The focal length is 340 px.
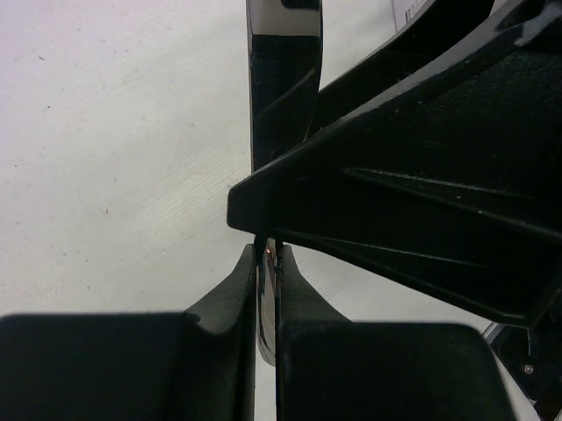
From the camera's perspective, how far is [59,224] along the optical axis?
0.26 meters

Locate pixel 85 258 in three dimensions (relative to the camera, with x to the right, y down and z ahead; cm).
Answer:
(-15.6, 3.5, 26.4)

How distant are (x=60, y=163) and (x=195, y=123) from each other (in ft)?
0.37

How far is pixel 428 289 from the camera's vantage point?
8.6cm

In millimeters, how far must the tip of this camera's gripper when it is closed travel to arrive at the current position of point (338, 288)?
182

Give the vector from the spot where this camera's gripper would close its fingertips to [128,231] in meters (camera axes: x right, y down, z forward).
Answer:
(-0.119, -0.009, 0.126)

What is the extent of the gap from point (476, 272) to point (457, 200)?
2.1 centimetres

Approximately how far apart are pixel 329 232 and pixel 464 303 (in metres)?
0.04

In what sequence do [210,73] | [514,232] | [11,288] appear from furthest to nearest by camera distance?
[210,73] → [11,288] → [514,232]

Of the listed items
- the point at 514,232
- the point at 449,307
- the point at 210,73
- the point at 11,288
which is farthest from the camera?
the point at 449,307

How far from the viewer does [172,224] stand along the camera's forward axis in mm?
284

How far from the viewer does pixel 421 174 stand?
0.266 ft

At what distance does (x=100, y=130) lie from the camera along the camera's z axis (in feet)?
0.92

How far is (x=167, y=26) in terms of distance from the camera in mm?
307

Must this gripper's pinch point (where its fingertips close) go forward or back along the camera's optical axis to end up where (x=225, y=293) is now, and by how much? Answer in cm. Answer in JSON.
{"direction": "back", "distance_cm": 5.4}

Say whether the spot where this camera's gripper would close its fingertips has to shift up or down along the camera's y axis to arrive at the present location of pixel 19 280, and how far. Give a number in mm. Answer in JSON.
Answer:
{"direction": "down", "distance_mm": 25}

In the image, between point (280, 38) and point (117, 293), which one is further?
point (117, 293)

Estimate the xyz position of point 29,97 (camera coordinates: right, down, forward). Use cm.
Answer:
(-20.5, -9.2, 26.9)

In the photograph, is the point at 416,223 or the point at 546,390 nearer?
the point at 416,223

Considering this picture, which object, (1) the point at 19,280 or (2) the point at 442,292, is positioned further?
(1) the point at 19,280

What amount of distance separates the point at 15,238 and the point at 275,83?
258mm

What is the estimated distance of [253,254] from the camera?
0.13 metres

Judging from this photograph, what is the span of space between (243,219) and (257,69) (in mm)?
43

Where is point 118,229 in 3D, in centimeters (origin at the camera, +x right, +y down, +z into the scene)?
(-13.5, 1.3, 27.3)

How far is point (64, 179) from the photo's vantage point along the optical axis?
26.8 cm

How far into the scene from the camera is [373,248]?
9.1cm

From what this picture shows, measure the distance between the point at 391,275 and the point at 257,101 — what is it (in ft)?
0.21
